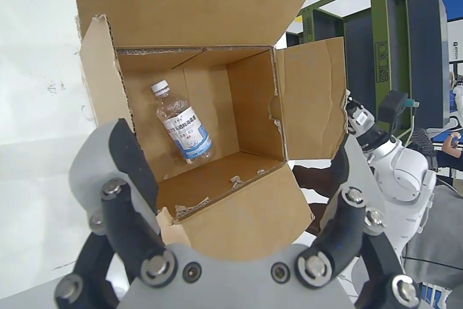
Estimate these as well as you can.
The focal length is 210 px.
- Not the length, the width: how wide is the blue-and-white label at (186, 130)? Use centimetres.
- 5.5 centimetres
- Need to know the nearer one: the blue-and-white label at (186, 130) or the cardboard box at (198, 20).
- the cardboard box
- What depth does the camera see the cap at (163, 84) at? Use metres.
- 0.340 metres
